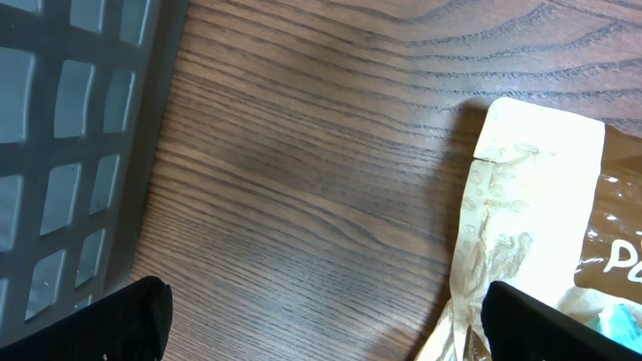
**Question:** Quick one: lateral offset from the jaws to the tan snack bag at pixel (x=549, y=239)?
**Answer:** For the tan snack bag: 8.7 centimeters right.

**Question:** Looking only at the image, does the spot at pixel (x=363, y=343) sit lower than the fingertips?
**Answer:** Yes.

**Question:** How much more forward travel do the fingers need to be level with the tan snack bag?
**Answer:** Estimated 3.0 centimeters.

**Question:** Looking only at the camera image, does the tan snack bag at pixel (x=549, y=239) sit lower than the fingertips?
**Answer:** No.

